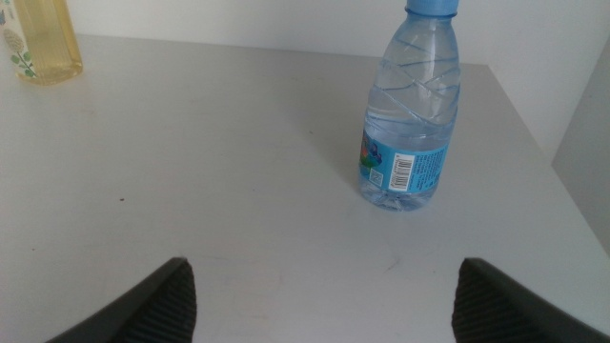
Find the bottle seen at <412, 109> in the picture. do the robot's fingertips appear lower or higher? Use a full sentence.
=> The robot's fingertips are lower in the picture.
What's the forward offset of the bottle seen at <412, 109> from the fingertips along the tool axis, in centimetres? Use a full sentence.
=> For the fingertips to be even with the bottle seen at <412, 109>, the arm must advance 18.3 centimetres.
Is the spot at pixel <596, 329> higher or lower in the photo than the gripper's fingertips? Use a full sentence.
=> In the photo, the spot at pixel <596, 329> appears lower than the gripper's fingertips.
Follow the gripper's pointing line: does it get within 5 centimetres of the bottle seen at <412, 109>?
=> No.
